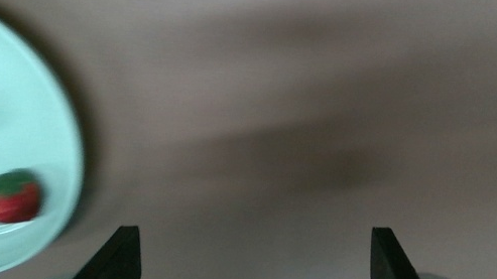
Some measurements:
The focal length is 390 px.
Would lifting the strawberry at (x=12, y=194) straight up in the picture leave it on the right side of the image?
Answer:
no
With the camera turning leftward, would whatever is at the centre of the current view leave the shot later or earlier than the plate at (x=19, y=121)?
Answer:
earlier
